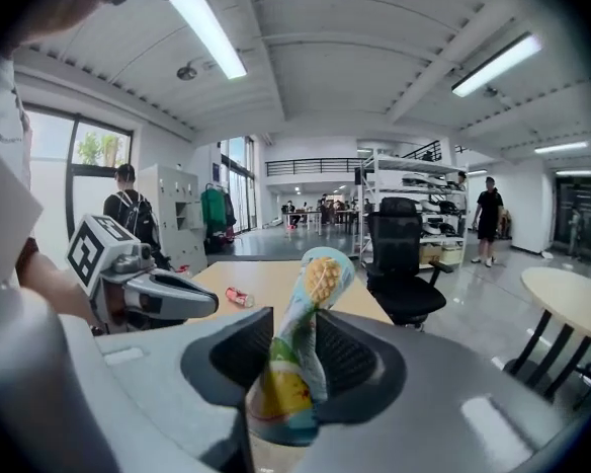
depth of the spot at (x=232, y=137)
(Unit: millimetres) 2392 mm.
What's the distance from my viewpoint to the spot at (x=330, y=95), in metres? I'd say 1.739 m.
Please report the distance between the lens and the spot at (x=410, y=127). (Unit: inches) Looks like 79.1 in.
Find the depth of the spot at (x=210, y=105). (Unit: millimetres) It's about 1721 mm away.
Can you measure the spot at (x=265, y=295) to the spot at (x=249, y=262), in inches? Roughly 20.1 in.
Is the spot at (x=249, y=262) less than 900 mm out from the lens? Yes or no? no
